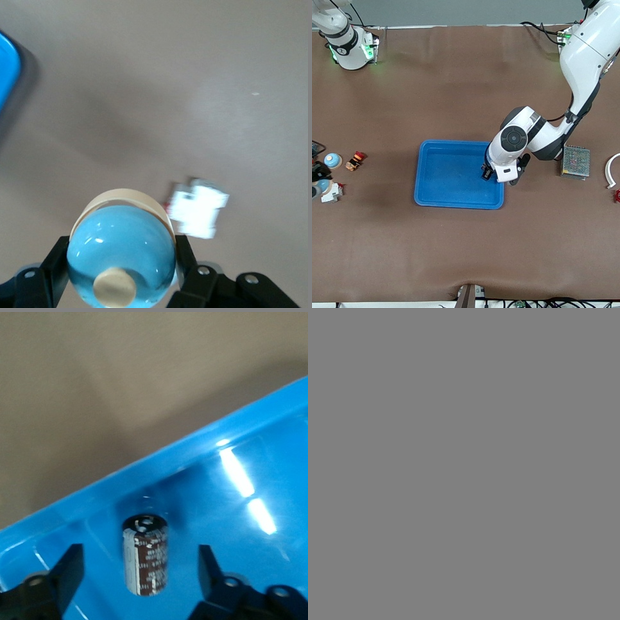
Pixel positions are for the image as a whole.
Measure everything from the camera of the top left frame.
dist the blue bell at column 121, row 254 to the surface at column 296, row 87? (Unit: centimeters) 34.1
dist the surface at column 114, row 225 to the surface at column 184, row 113? (Unit: centimeters) 27.1
dist the surface at column 63, row 220 to the surface at column 253, row 13? (Unit: centimeters) 42.6
dist the surface at column 106, row 198 to the surface at column 35, row 178? (Unit: centimeters) 32.0
Quick one: depth of the blue bell at column 121, row 254? (Unit: centimeters) 11.4
Quick one: depth of the surface at column 296, row 87? (Unit: centimeters) 34.7
Estimate the distance from the camera to the surface at column 253, row 13. (Unit: centimeters) 33.1
